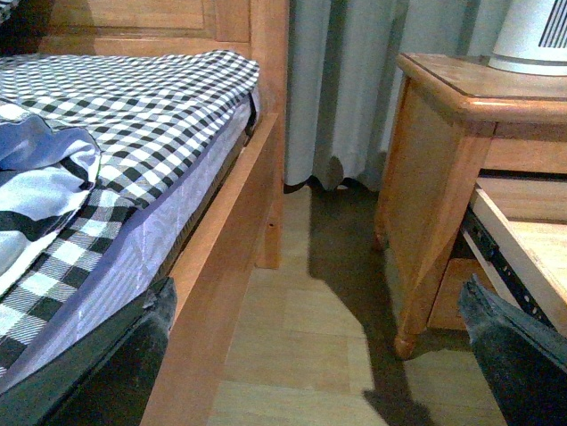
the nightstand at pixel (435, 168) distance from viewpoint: 51.5 cm
